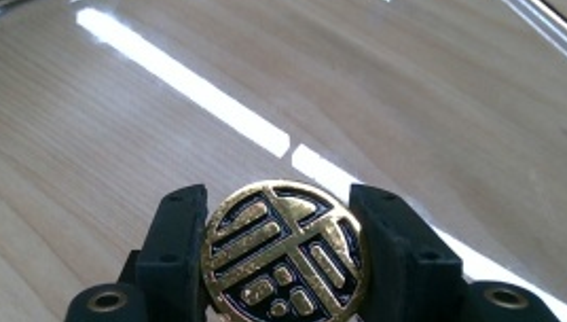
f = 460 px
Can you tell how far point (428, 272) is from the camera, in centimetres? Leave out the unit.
7.2
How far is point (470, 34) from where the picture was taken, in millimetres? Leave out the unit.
229
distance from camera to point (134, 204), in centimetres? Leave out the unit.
15.9
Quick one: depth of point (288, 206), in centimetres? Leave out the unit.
9.3
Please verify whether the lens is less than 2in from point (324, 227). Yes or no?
No
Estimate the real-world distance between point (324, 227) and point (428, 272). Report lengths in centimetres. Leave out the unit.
2.4
